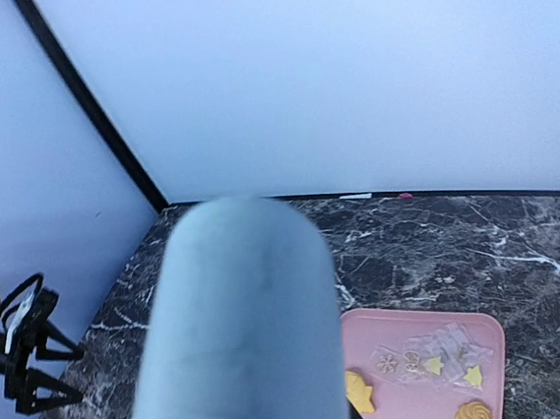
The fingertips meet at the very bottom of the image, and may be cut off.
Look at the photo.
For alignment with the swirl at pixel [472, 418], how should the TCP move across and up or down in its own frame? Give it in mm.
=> Right by 217 mm and down by 203 mm
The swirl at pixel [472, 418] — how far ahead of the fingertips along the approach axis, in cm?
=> 10.3 cm
